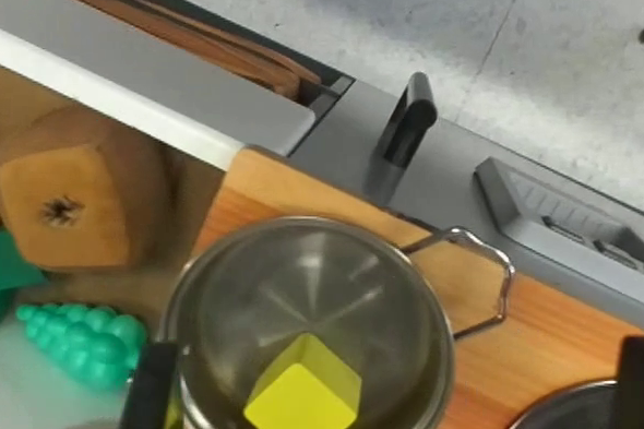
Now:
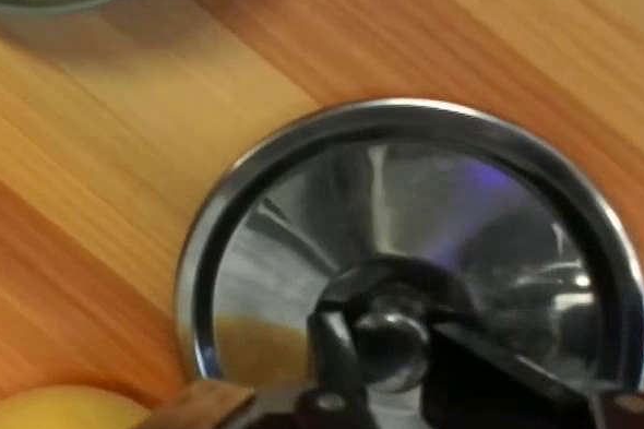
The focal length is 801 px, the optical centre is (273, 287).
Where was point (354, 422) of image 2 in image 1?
on the gripper
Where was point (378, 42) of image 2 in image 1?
out of view
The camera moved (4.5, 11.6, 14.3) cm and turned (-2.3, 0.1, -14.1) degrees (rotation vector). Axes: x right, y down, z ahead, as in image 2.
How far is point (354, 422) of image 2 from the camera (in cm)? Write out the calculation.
Same point in image 1: it moves with the camera, so can't triangulate
Estimated depth ≈ 11.5 cm
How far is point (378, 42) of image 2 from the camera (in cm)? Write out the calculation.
Same point in image 1: out of view, so can't triangulate
Estimated depth ≈ 16.3 cm
